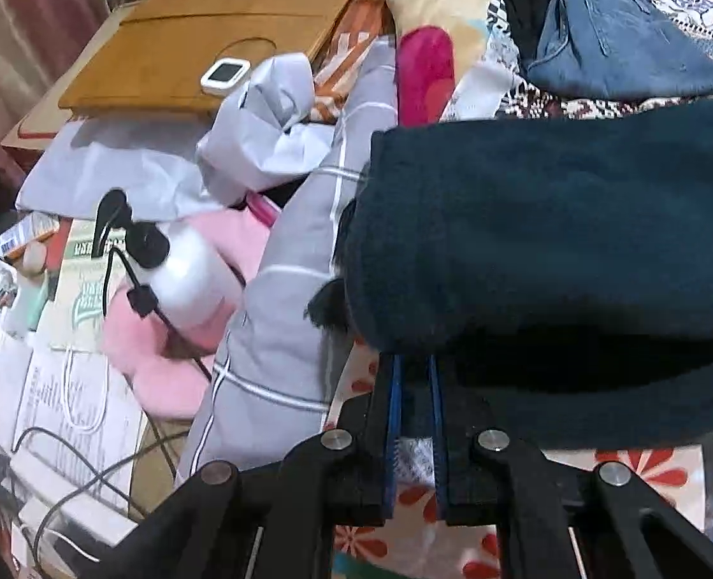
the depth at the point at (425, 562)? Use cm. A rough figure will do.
Roughly 12 cm from the viewpoint.

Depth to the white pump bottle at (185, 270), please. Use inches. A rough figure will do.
It's 9 in away.

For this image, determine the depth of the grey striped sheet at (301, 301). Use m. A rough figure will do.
Roughly 0.23 m from the viewpoint.

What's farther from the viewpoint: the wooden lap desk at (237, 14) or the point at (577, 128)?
The more distant is the wooden lap desk at (237, 14).

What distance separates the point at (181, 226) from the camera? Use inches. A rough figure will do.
I'd say 10 in.

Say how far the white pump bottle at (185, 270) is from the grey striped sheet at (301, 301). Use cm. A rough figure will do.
approx 8 cm

